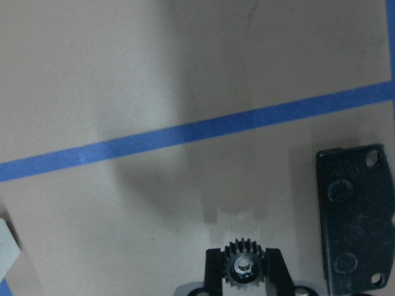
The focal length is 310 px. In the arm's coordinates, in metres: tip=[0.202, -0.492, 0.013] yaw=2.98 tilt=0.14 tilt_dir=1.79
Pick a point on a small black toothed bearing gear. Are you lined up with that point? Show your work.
Small black toothed bearing gear: pixel (244, 268)
Spot straight below the gripper: (242, 268)
Error right in the picture ~ 0.000 m
Error up in the picture ~ 0.004 m
Picture right, in the arm's axes = (cos(yaw), sin(yaw)) = (cos(2.98), sin(2.98)) = (-0.987, 0.161)
Picture up, in the arm's axes = (-sin(yaw), cos(yaw)) = (-0.161, -0.987)
Move = error right * picture right + error up * picture up = 0.000 * (-0.987, 0.161) + 0.004 * (-0.161, -0.987) = (-0.001, -0.004) m
Target = tip + move = (0.202, -0.492) + (-0.001, -0.004) = (0.201, -0.496) m
Length of the move = sqrt((-0.001)**2 + (-0.004)**2) = 0.004 m
Lined up (within 0.02 m)? 0.004 < 0.02, so yes
